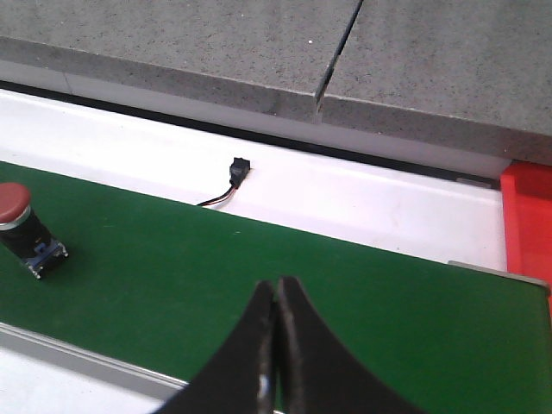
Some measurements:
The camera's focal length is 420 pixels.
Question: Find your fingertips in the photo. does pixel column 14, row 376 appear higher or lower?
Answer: lower

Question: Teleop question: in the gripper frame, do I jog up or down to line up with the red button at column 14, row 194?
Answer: down

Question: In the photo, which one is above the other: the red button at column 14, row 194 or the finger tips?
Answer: the red button at column 14, row 194

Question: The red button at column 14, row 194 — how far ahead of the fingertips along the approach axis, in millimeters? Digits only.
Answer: 178

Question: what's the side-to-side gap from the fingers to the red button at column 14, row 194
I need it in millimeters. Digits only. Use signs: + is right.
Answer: -183

